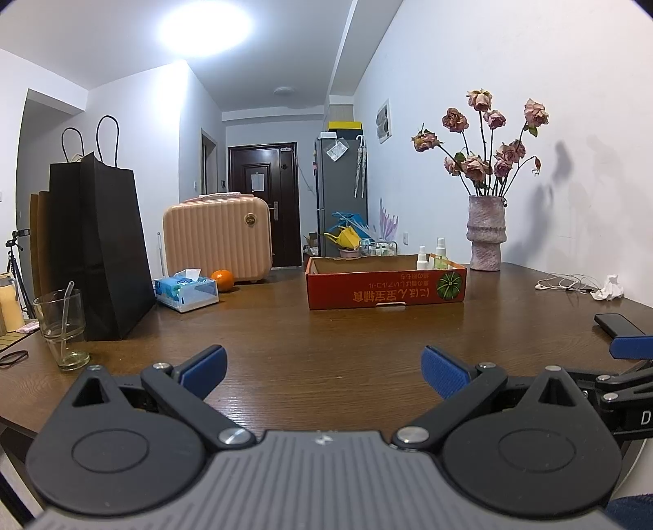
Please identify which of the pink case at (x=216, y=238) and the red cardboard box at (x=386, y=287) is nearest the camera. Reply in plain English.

In this photo, of the pink case at (x=216, y=238) and the red cardboard box at (x=386, y=287), the one closer to the camera is the red cardboard box.

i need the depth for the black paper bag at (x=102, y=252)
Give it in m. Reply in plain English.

From the viewpoint of this photo, the black paper bag at (x=102, y=252) is 0.409 m away.

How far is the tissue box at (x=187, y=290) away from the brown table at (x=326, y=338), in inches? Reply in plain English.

The 3D distance between the tissue box at (x=187, y=290) and the brown table at (x=326, y=338) comes to 12.9 in.

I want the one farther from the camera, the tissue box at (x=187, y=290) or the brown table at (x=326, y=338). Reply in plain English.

Of the tissue box at (x=187, y=290) and the brown table at (x=326, y=338), the one with the larger depth is the tissue box.

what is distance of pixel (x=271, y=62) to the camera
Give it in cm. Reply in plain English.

The estimated depth of pixel (x=271, y=62) from the camera is 292.9 cm.

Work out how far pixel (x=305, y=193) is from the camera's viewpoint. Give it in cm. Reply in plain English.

The depth of pixel (x=305, y=193) is 503.5 cm.

